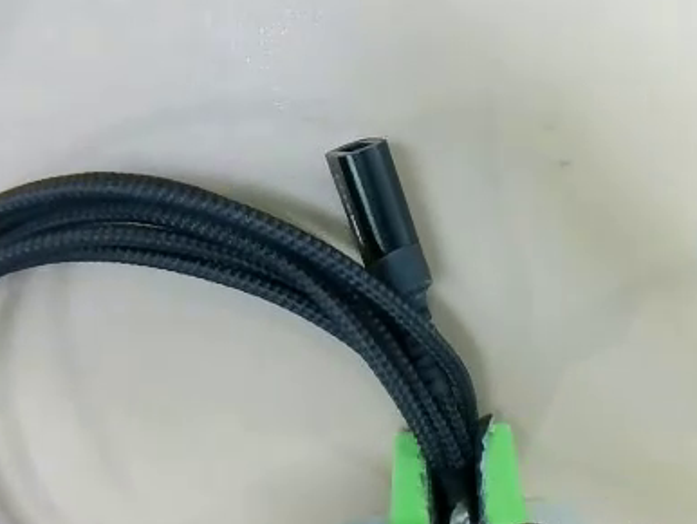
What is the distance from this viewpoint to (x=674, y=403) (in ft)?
0.480

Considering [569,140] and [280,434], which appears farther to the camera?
[280,434]

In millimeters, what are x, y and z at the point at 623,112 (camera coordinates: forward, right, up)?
(129, 58, 33)

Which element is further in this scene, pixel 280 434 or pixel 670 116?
pixel 280 434

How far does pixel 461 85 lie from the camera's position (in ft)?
0.428

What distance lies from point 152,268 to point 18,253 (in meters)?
0.032

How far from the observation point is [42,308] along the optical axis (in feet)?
0.494

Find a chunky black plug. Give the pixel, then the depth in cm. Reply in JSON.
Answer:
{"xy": [374, 203], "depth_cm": 13.1}

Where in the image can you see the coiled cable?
(55, 244)

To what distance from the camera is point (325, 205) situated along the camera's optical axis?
139mm

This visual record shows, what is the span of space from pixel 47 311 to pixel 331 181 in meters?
0.077

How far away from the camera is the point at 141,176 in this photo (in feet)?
0.441

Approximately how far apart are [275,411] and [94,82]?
0.286 feet

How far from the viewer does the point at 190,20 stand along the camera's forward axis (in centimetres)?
13.0

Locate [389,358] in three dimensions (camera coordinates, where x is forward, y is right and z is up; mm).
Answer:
(137, 9, -20)

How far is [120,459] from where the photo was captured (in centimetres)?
16.1

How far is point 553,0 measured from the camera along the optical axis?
124mm
